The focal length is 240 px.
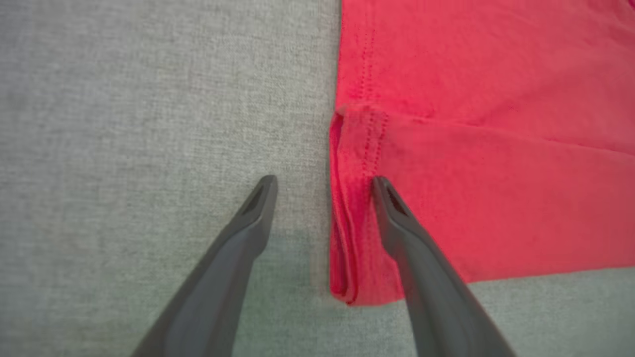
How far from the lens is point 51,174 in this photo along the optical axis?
86mm

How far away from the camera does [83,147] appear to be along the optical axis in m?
0.089

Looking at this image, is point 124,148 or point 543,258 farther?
point 543,258

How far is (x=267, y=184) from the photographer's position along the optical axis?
0.308ft

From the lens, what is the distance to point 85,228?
3.40 inches

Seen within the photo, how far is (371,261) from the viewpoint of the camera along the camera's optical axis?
107 mm

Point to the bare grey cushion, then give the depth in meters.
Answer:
(123,124), 0.093 meters

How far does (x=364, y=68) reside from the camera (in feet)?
0.393

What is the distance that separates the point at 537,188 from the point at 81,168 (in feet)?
0.706

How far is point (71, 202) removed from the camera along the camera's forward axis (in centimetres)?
8.6

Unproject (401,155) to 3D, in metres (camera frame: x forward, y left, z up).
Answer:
(0.114, -0.039, 0.007)

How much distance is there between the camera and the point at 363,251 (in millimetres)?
106

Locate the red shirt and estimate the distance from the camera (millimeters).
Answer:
(472, 148), 123 millimeters

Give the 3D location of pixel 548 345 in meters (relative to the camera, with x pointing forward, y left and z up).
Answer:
(0.124, -0.127, -0.096)

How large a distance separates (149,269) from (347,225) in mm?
79

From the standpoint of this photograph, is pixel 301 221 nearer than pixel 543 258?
Yes

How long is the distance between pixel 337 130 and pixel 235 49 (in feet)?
0.191

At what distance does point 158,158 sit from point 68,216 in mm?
38
